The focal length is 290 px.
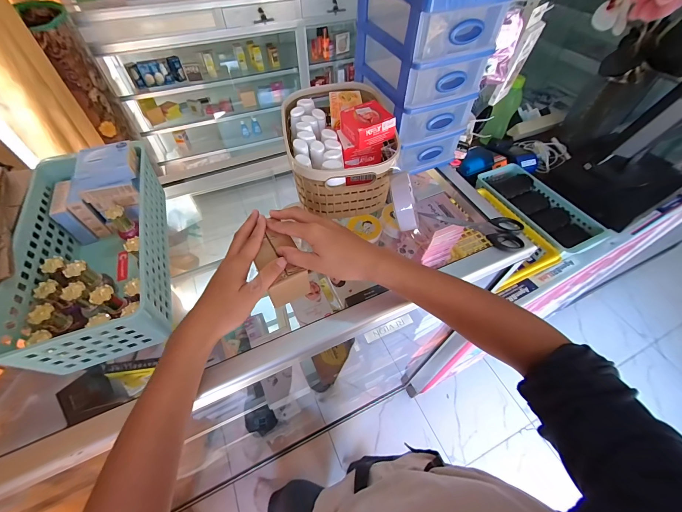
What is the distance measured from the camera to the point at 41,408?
0.49m

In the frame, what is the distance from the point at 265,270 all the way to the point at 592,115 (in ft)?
3.76

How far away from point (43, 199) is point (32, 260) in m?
0.10

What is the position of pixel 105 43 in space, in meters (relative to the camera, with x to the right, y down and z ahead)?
(-1.092, -0.982, 1.341)

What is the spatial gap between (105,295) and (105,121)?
1191 millimetres

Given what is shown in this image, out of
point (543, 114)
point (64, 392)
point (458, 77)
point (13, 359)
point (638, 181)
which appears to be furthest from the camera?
point (543, 114)

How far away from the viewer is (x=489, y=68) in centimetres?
49.4

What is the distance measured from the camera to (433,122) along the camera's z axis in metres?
0.44

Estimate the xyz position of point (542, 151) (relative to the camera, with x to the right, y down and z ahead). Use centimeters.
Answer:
(63.8, -33.3, 91.8)

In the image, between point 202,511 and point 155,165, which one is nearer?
point 202,511

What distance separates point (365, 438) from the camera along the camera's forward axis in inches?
45.24

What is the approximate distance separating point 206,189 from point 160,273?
1.57m

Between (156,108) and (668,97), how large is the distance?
74.66 inches

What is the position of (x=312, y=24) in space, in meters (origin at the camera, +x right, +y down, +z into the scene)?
(-0.144, -1.160, 1.451)

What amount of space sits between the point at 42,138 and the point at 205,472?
1.22m

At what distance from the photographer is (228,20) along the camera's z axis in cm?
131.2

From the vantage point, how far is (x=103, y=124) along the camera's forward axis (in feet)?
3.68

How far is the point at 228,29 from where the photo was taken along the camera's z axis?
134.6 centimetres

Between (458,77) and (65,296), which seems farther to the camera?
(458,77)

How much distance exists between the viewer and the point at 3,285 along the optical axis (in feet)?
0.94

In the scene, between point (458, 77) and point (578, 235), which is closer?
point (458, 77)

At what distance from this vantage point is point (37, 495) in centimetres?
45.1

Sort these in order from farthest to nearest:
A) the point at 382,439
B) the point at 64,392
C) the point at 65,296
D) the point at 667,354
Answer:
1. the point at 667,354
2. the point at 382,439
3. the point at 64,392
4. the point at 65,296
